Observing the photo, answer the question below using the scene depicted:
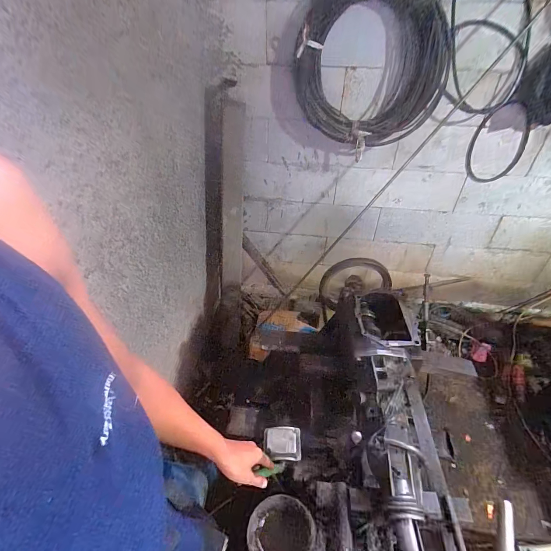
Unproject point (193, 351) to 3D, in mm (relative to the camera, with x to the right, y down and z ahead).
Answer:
(-430, 396, 1597)

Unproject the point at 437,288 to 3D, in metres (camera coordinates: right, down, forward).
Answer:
(0.889, 0.073, 1.675)

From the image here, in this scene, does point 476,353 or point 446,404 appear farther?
point 476,353

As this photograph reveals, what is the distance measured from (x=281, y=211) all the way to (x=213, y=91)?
0.644 m

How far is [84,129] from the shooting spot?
716mm

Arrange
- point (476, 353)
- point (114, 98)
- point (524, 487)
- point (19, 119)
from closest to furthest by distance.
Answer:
point (19, 119), point (114, 98), point (524, 487), point (476, 353)

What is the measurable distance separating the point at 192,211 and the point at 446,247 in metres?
1.321

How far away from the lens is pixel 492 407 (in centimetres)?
147.7

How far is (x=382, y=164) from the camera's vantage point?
1.338 metres

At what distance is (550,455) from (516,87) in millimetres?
1476

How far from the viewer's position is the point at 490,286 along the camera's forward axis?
5.618ft

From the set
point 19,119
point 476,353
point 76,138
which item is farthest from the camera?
point 476,353

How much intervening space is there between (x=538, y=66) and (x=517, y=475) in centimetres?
158.6

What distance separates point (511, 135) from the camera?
1260 millimetres

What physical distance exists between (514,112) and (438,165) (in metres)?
0.306

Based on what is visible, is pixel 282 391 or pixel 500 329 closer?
pixel 282 391

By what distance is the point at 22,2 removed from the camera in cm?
54.3

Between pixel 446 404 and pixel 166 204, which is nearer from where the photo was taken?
pixel 166 204

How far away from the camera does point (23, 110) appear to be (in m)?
0.569

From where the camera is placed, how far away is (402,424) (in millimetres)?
629

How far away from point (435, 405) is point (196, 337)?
1205 millimetres

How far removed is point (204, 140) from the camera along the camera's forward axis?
4.639 ft

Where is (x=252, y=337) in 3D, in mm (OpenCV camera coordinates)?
(-127, 337, 1656)
